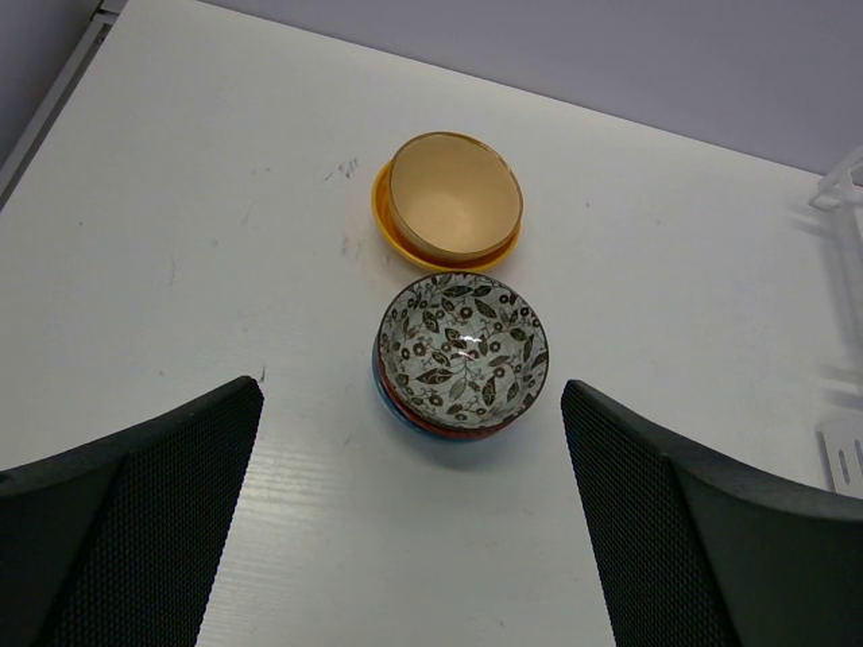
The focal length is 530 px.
Find: distance between gripper tips and the patterned bowl located at (463, 344). Report lengths in mm.
257mm.
